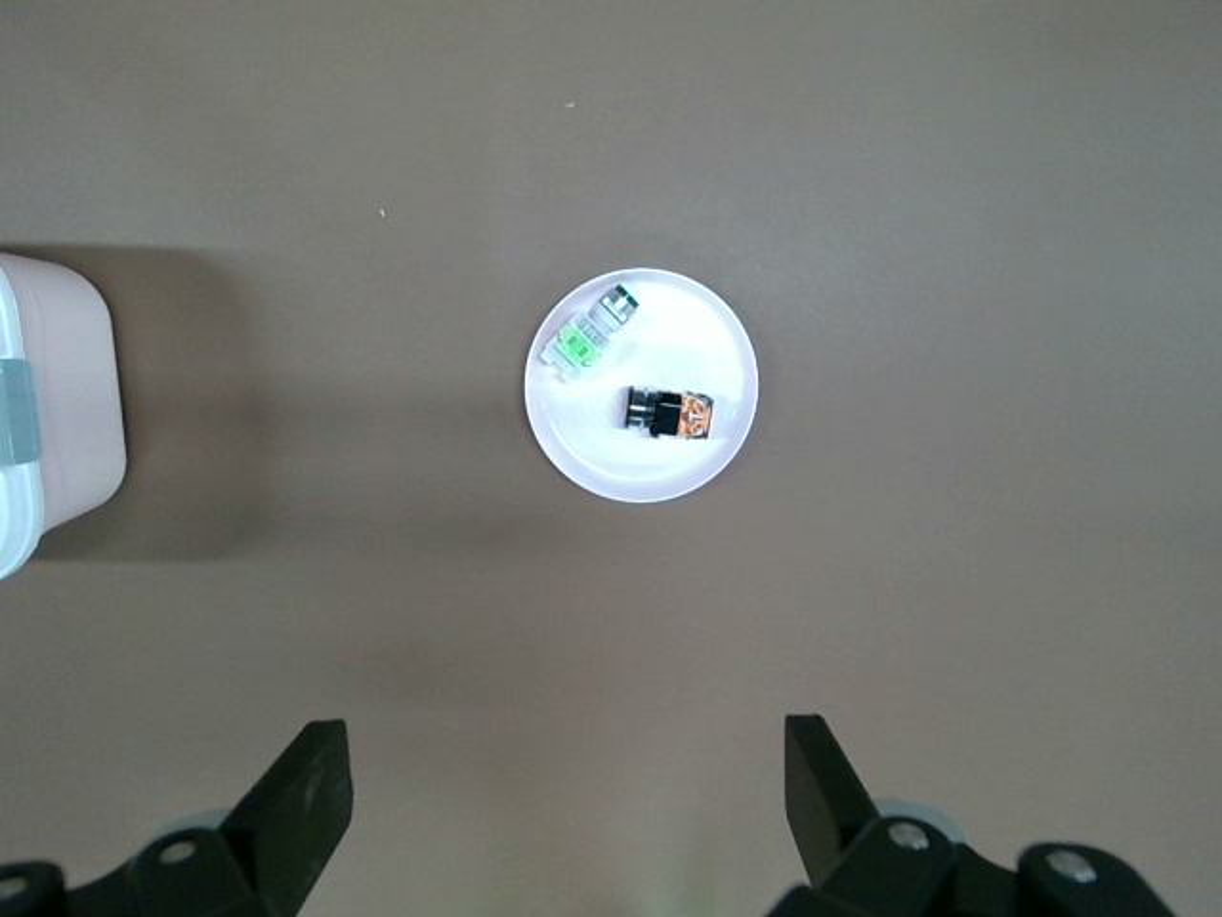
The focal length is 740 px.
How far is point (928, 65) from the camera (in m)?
0.55
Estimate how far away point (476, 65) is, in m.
0.55
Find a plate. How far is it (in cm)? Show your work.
Pixel: (684, 342)
Endpoints: (641, 268), (641, 501)
Size in the image = 501 − 268 = 233 px
Actual size ≈ 18.4 cm
Depth = focal length × actual size ÷ size in the image = 740 × 18.4 ÷ 233 = 58.4 cm
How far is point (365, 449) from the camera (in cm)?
60.8
